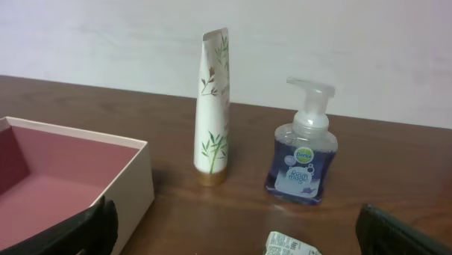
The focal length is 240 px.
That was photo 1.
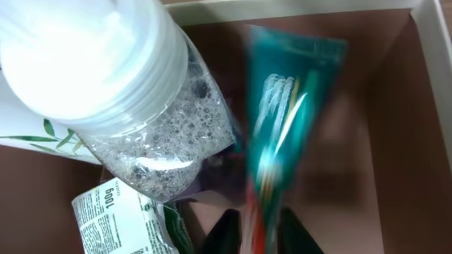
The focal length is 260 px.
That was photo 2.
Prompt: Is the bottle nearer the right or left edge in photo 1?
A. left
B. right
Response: B

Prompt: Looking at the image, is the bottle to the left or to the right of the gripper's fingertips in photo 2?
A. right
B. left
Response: B

